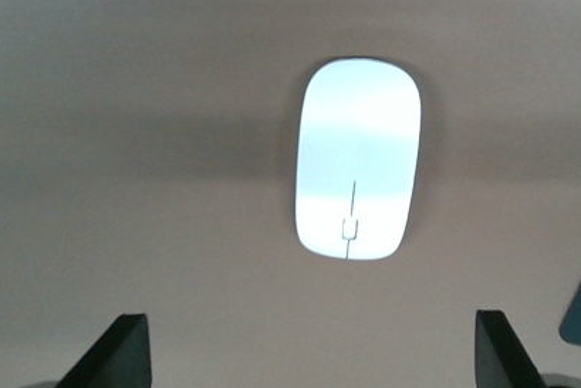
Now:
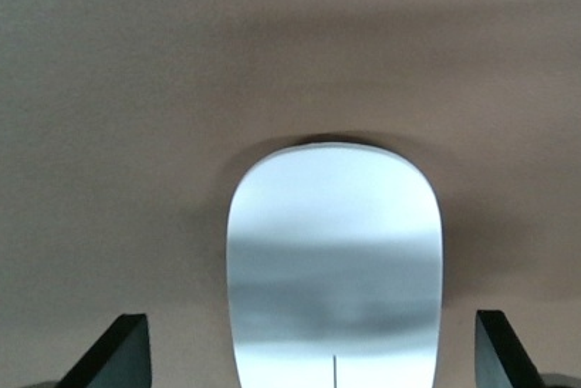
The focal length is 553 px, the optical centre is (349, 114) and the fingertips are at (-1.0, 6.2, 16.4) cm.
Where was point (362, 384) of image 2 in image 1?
[364, 213]
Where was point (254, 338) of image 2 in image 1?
[307, 182]
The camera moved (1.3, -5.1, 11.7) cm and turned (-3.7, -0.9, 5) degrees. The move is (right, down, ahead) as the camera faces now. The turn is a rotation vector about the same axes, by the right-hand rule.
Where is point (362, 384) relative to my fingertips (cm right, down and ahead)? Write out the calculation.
In image 1: (364, 213)
Lens distortion: small
Without the rotation = (364, 213) rotated by (3.7, 0.9, -5) degrees = (379, 175)
Shift in y = 175 - 384 = -209 px
Pixels from centre = 175 - 114 = 61 px
Depth = (focal length * move down - pixels from centre * move ahead) / shift = (553 * (-5.1) - 61 * 11.7) / (-209) = (-2820.3 - 713.7) / (-209) = -3534 / (-209) = 16.9 cm
Right of the camera = (x - centre x) * depth / focal length = (362 - 349) * 16.9 / 553 = 0.4 cm
Down from the camera = (y - centre y) * depth / focal length = (384 - 114) * 16.9 / 553 = 8.3 cm
Offset = (right, down, depth) - fingertips = (0.4, 8.3, 16.9) - (-1.0, 6.2, 16.4) = (1.4, 2.1, 0.5) cm
Would closing now pinch that exact spot? no
